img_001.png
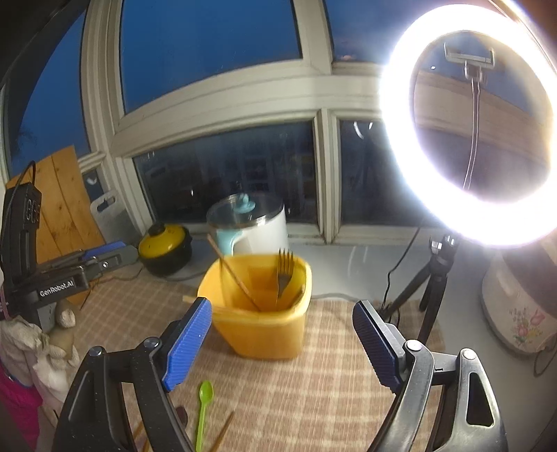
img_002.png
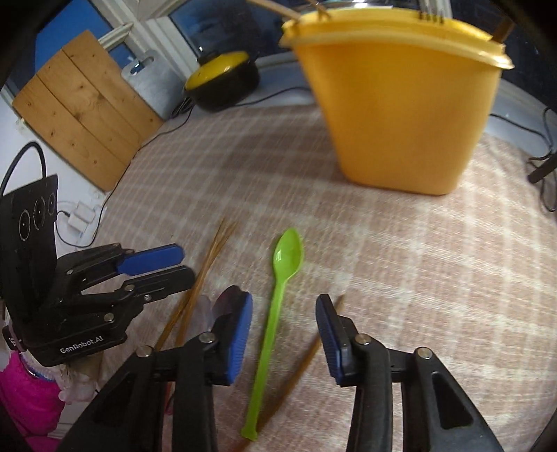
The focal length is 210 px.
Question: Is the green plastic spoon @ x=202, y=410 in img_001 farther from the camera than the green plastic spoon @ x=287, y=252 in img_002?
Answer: Yes.

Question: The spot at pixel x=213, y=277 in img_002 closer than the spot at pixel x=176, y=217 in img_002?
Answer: Yes.

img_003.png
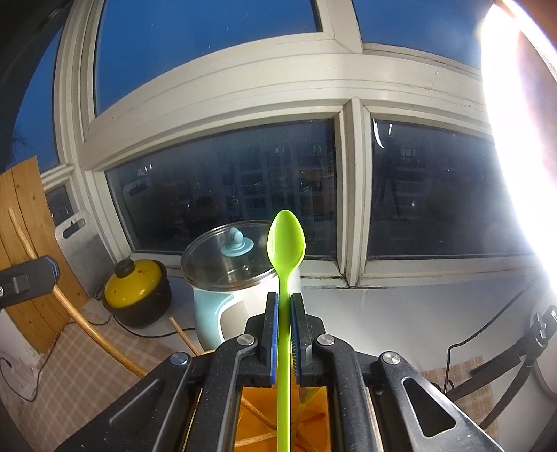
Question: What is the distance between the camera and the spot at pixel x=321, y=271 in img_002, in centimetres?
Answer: 16.0 centimeters.

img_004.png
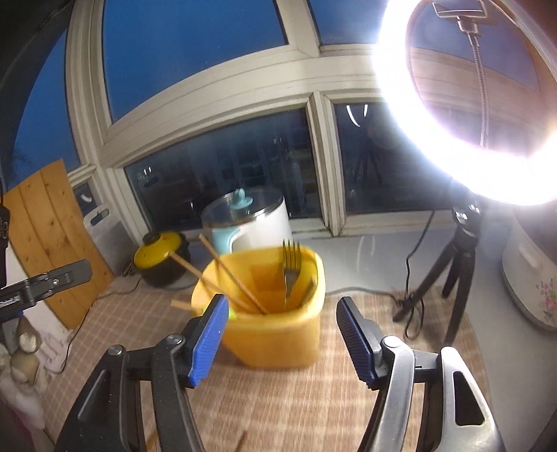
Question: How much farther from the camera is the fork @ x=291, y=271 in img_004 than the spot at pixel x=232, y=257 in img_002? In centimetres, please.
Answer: 7.8 centimeters.

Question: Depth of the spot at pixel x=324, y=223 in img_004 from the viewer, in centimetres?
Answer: 55.1 centimeters.

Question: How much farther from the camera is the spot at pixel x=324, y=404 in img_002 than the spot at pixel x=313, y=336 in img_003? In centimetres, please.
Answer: 3.1 centimeters.

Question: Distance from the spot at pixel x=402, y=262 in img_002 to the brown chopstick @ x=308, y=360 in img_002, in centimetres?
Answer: 9.8 centimeters.

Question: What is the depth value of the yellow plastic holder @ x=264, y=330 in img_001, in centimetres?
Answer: 24.0 centimeters.

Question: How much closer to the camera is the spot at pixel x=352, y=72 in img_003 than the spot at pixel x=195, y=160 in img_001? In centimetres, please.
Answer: 35.3 centimeters.

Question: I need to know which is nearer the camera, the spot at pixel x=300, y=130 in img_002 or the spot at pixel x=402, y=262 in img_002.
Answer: The spot at pixel x=402, y=262 in img_002.

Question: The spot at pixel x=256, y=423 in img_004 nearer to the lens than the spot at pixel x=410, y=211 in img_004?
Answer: Yes.

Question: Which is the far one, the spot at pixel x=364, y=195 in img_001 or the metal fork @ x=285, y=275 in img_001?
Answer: The spot at pixel x=364, y=195 in img_001.

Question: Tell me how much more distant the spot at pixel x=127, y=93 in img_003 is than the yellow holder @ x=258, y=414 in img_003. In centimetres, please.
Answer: 14.9 centimeters.

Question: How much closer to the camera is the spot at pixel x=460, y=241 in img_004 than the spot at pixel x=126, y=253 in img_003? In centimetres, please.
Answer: 40.2 centimeters.

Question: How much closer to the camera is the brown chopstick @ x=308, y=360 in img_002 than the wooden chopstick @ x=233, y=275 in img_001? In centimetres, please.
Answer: 17.9 centimeters.

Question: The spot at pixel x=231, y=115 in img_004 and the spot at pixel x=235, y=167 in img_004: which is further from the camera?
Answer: The spot at pixel x=235, y=167 in img_004.

